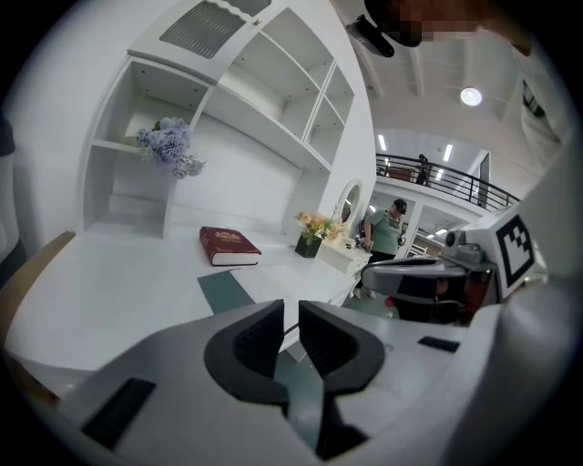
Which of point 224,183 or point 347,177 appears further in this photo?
point 347,177

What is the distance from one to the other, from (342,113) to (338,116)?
0.493 ft

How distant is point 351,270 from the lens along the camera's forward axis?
124.5 centimetres

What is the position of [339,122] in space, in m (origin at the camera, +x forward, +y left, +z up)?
(0.651, -0.290, 0.669)

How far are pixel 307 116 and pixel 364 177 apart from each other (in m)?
1.602

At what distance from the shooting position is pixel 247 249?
1.399ft

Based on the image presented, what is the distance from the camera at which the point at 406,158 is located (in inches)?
124.02

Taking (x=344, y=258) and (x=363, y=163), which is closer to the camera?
(x=344, y=258)

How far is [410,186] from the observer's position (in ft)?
9.718

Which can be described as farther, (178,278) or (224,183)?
(224,183)

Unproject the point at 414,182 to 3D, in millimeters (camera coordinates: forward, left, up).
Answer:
(3032, -3566, 1545)

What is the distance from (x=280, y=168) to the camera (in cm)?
78.8

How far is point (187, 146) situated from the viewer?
260 millimetres

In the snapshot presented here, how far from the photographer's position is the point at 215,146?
0.507m

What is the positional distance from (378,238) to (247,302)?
2.088 m

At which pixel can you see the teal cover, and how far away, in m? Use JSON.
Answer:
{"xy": [228, 290], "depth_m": 0.275}

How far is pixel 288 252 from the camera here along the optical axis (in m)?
0.679

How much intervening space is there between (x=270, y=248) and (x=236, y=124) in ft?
1.911
